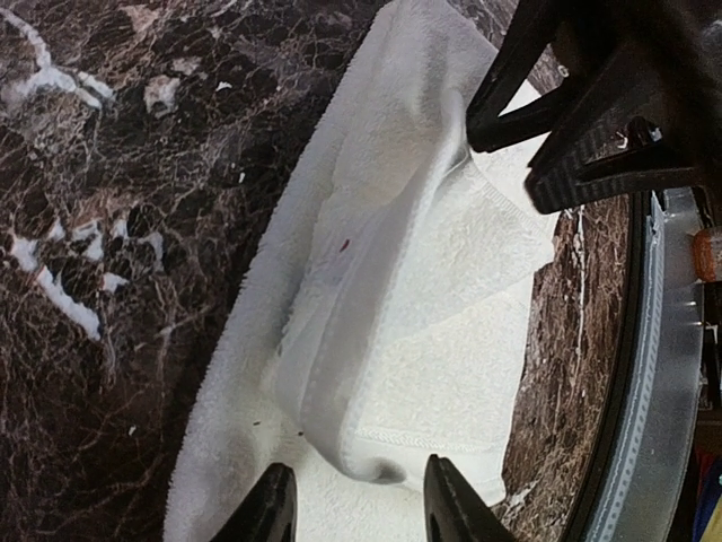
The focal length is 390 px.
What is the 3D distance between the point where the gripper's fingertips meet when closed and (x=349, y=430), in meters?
0.021

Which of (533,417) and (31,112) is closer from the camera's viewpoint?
(31,112)

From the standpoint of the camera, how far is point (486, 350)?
158 mm

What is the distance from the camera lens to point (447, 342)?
0.145m

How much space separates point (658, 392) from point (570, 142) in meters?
0.405

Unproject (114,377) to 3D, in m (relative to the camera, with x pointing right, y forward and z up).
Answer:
(-0.067, 0.093, -0.030)

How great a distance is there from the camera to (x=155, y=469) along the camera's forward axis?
0.311 ft

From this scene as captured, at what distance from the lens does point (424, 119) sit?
0.426 ft

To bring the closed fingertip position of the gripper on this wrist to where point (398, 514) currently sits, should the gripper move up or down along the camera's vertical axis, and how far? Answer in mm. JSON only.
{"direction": "down", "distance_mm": 40}

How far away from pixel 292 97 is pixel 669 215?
570 millimetres

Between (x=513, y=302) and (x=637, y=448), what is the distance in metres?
0.282

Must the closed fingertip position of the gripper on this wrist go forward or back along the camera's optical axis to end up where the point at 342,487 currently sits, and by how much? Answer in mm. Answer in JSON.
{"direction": "forward", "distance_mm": 26}

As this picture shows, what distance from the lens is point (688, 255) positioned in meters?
0.497

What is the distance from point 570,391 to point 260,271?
8.28 inches

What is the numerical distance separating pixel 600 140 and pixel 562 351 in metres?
0.164

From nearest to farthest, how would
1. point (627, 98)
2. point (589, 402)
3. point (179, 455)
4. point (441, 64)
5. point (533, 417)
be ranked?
point (627, 98) → point (179, 455) → point (441, 64) → point (533, 417) → point (589, 402)

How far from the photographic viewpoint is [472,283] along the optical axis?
0.463 feet

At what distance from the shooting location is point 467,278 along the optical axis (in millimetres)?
140

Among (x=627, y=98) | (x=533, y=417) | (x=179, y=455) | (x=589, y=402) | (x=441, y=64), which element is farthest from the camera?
(x=589, y=402)

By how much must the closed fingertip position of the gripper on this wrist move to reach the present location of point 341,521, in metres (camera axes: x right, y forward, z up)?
(-0.006, 0.025, -0.034)

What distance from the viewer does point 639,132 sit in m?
0.392

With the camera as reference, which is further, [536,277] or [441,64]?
[536,277]

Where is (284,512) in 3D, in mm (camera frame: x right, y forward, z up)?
(-16, 80, -58)

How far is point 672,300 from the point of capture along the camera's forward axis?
388mm

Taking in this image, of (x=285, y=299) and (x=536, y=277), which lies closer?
(x=285, y=299)

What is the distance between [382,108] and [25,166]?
0.394ft

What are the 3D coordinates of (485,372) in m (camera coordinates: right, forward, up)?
(0.058, 0.156, -0.043)
